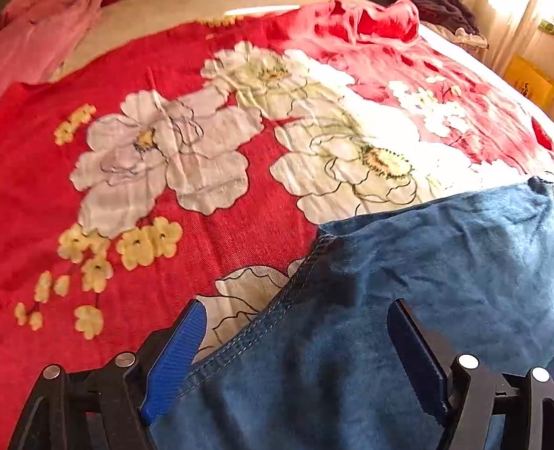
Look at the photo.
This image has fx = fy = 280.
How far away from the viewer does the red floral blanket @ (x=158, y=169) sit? 0.188 meters.
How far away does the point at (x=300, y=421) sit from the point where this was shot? 0.101 meters.
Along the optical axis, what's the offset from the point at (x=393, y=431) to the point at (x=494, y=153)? 0.115 meters.
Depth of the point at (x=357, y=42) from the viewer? 0.347 meters.
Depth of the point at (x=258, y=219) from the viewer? 0.167 meters.
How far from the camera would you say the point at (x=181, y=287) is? 0.146 meters.
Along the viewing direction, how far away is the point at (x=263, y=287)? 0.147 meters.
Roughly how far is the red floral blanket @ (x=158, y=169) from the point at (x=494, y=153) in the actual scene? 0.303 meters.
